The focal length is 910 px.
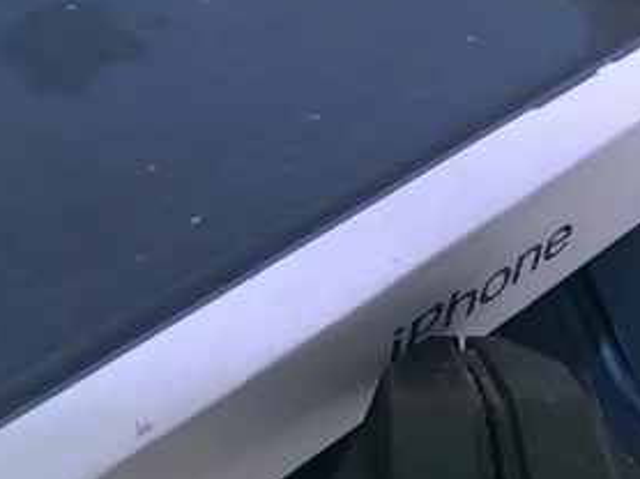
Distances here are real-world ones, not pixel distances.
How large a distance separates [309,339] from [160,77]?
3.6cm

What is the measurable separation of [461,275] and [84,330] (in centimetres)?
3.7

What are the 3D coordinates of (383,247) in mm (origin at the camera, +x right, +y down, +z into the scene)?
(6, 1, 85)

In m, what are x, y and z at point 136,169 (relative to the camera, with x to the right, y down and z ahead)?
(-0.018, -0.007, 0.091)

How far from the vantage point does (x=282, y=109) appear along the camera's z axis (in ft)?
0.316

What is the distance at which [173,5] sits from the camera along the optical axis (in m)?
0.107

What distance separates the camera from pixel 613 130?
0.313 feet

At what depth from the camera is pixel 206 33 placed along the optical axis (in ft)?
0.341

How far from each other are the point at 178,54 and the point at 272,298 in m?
0.034

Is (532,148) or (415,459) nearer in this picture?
(415,459)

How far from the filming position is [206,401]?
76 millimetres

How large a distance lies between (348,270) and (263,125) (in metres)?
0.020

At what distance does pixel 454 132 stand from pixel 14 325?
0.047 meters

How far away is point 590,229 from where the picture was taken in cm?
10.8

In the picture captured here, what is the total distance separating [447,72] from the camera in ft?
0.328

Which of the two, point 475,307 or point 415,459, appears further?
point 475,307

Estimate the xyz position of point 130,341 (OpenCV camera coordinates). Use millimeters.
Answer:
(-16, 9, 79)

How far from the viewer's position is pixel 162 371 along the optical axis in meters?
0.077

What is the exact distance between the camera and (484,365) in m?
0.084
